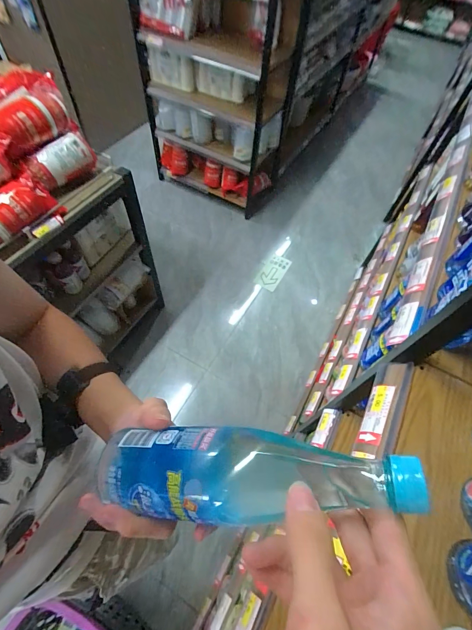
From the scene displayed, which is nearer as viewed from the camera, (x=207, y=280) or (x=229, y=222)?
(x=207, y=280)

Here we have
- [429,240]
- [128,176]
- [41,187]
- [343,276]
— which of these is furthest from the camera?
[343,276]

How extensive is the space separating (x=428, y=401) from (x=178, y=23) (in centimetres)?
161.2

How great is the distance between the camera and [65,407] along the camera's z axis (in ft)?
1.239

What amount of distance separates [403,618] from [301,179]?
2.514m

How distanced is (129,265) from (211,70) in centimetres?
92.0

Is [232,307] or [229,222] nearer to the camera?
[232,307]

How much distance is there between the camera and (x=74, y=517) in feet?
1.218

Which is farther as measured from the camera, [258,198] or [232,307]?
[258,198]

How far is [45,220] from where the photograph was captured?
0.842m

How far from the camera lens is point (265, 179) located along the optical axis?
6.690 ft

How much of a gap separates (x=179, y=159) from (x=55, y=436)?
1.916 metres

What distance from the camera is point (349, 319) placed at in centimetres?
125.7

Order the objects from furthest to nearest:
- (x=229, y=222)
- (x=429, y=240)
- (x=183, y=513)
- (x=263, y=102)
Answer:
(x=229, y=222) → (x=263, y=102) → (x=429, y=240) → (x=183, y=513)

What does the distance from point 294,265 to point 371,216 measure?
3.183ft

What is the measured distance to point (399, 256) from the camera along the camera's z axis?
101.7 centimetres

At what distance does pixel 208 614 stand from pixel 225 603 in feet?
1.494

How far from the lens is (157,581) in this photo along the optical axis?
1.172 m

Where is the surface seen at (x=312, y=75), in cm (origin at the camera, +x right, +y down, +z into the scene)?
(52.6, -164.9, 211.7)

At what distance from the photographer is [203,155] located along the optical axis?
5.972 feet

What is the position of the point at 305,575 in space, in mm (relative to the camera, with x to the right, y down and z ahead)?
(31, 115, 135)

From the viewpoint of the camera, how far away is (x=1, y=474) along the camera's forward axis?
268 millimetres

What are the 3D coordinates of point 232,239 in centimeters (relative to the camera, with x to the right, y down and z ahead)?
(-2.1, -51.7, 209.8)
